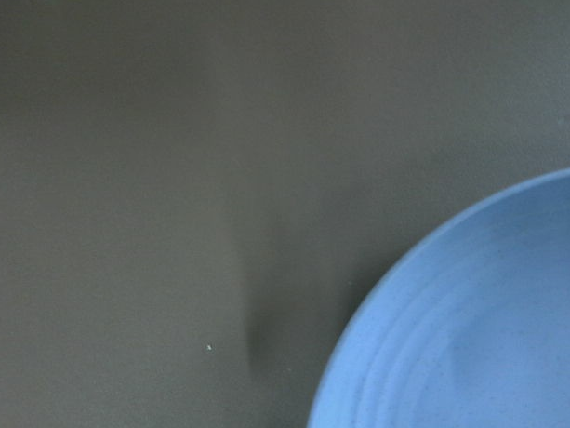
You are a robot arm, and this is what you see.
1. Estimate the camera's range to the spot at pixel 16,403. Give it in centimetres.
17.8
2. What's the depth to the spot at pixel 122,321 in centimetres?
17.7
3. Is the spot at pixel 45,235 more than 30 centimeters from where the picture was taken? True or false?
False.
